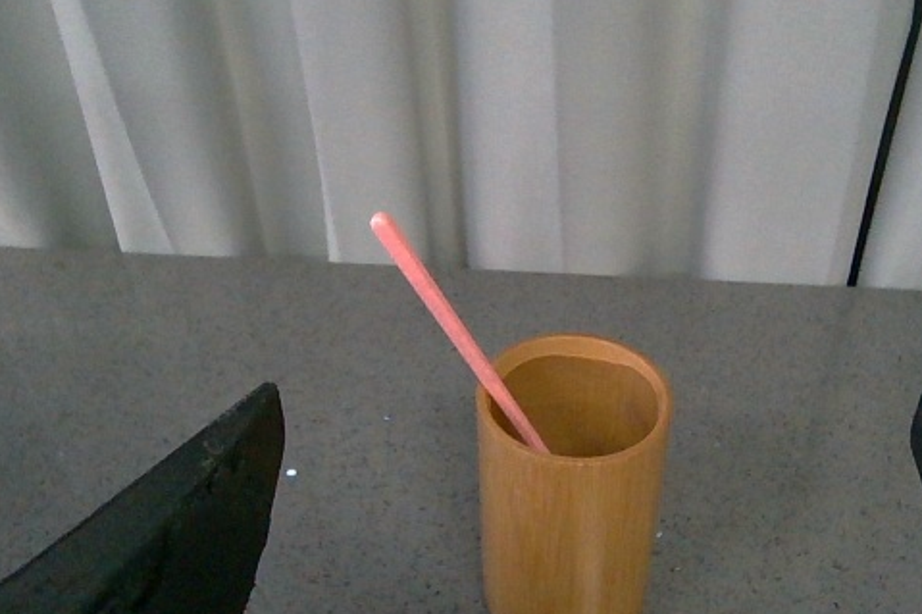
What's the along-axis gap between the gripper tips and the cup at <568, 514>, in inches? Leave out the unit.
5.2
